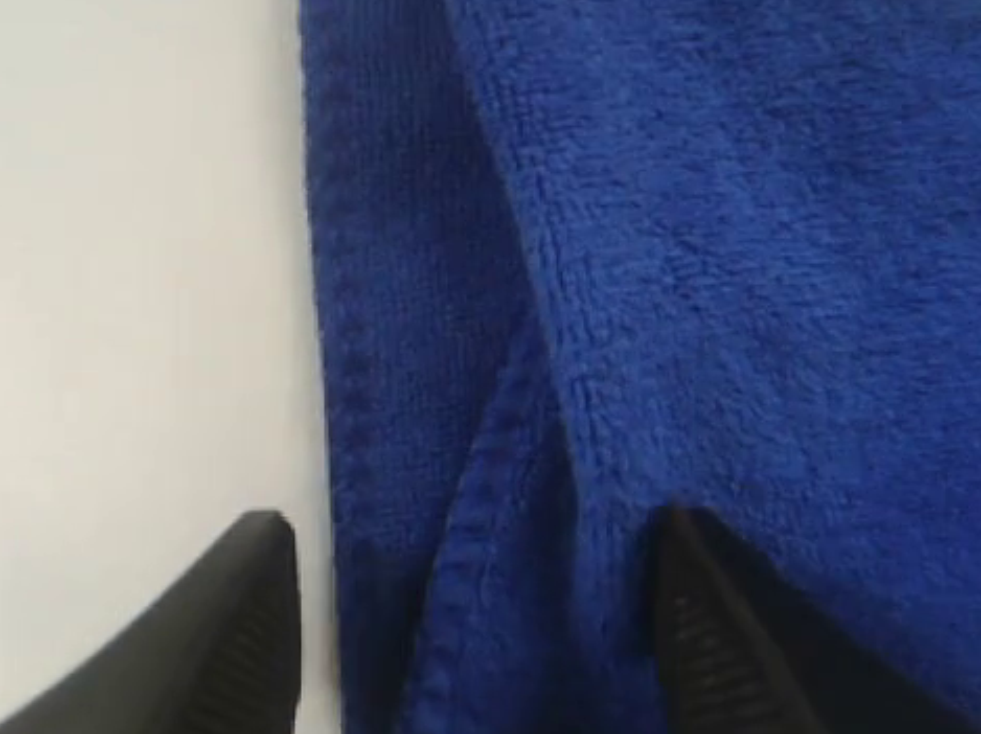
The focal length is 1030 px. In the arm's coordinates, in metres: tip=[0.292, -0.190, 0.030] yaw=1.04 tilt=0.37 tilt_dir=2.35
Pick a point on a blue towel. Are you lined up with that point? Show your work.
Blue towel: at (724, 162)
Where the gripper would land: (476, 583)
Gap right in the image: about 0.030 m
Gap up in the image: about 0.050 m
Image right, in the arm's axes = (cos(yaw), sin(yaw)) = (cos(1.04), sin(1.04)) = (0.506, 0.862)
Image up, in the arm's axes = (-sin(yaw), cos(yaw)) = (-0.862, 0.506)
Move = gap right * image right + gap up * image up = 0.030 * (0.506, 0.862) + 0.050 * (-0.862, 0.506) = (-0.028, 0.051) m
New position = tip + move = (0.292, -0.190) + (-0.028, 0.051) = (0.264, -0.139) m
Distance to move = sqrt((-0.028)^2 + 0.051^2) = 0.058 m
Lined up (within 0.02 m)? 0.058 >= 0.02, so no
